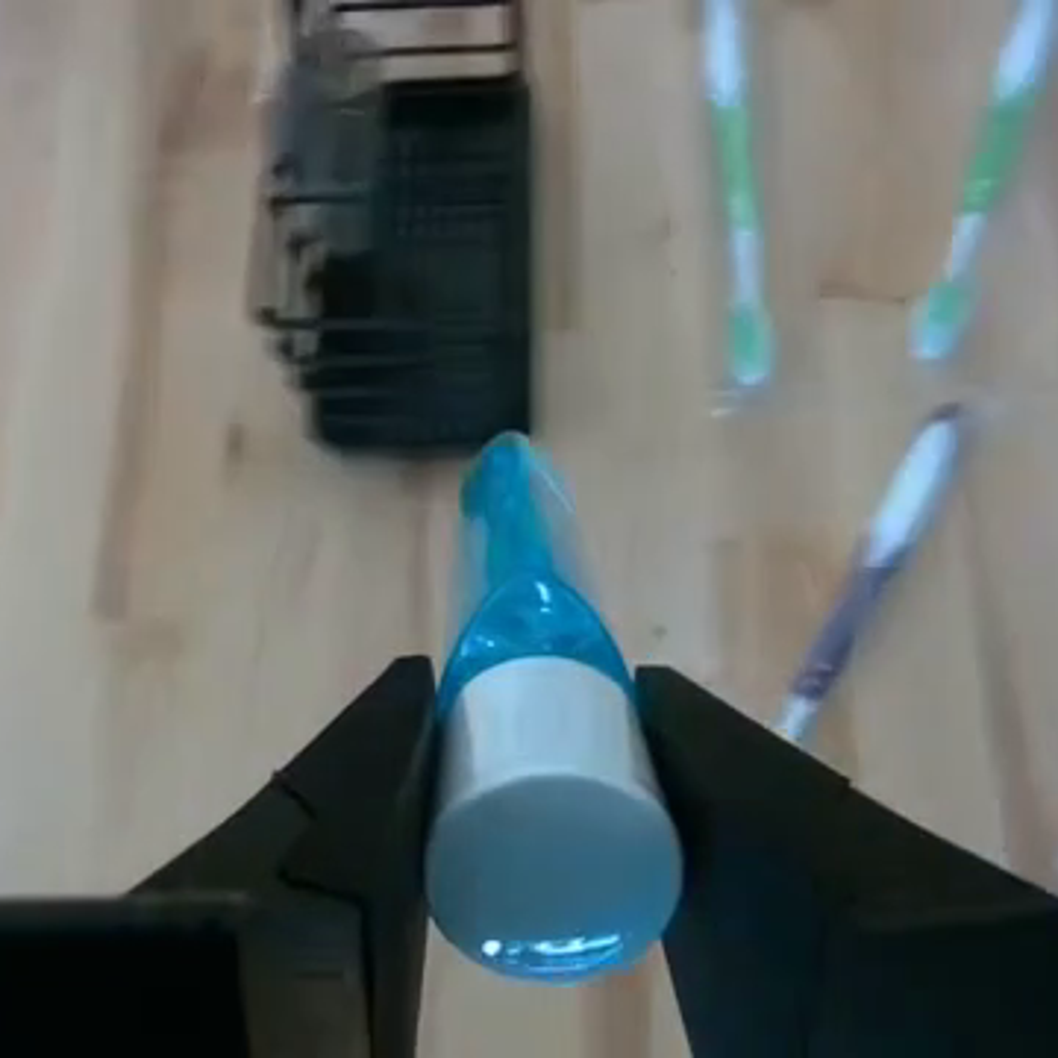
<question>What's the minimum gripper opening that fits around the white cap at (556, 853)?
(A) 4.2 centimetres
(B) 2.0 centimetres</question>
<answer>B</answer>
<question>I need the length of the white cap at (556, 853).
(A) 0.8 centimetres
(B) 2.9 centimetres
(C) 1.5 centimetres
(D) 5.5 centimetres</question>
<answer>B</answer>
